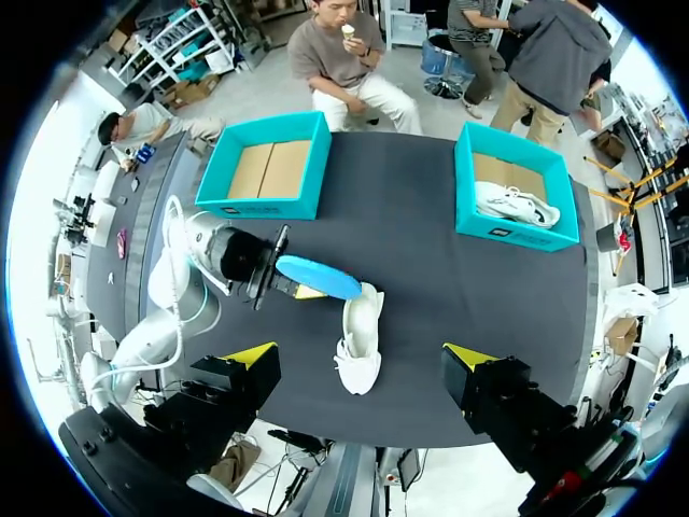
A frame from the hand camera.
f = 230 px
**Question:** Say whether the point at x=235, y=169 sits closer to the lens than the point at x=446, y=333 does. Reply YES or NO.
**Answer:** NO

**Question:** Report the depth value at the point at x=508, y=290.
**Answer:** 0.551 metres

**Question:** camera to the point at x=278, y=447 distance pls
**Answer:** 1.234 metres

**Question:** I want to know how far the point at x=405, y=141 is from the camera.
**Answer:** 0.642 metres

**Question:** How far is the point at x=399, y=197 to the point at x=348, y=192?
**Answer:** 0.150 metres

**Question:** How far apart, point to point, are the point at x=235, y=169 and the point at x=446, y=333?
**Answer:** 0.882 metres

